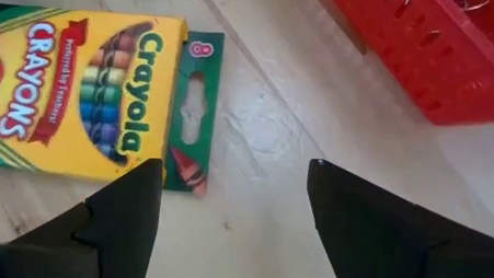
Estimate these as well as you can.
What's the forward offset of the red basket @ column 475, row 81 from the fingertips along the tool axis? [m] Something like 0.009 m.
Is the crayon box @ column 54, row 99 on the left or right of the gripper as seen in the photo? Left, I think.
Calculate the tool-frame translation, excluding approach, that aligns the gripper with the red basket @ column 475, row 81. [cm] Move 7.4 cm right and 2.7 cm up.
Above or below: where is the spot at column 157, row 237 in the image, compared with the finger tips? In the image, the spot at column 157, row 237 is below the finger tips.
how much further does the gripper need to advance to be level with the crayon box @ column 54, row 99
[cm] Around 4.1 cm to go.
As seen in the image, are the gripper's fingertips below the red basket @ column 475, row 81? Yes.
